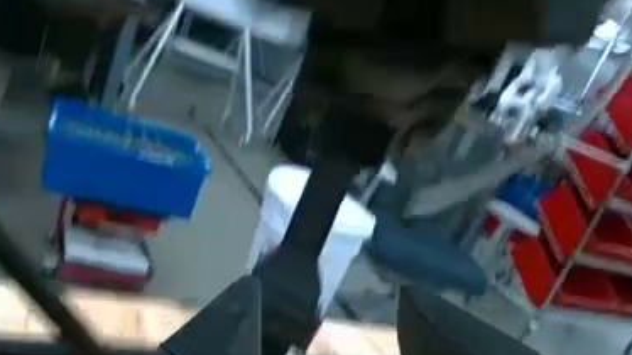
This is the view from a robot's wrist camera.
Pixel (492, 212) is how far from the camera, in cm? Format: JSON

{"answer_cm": 236.9}

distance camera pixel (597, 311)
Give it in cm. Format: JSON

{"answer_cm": 314.0}

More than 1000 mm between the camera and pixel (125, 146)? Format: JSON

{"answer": true}

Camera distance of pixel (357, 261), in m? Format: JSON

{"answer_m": 2.185}

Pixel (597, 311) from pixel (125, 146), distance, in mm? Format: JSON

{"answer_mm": 2725}

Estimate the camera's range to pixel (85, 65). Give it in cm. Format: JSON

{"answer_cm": 286.7}

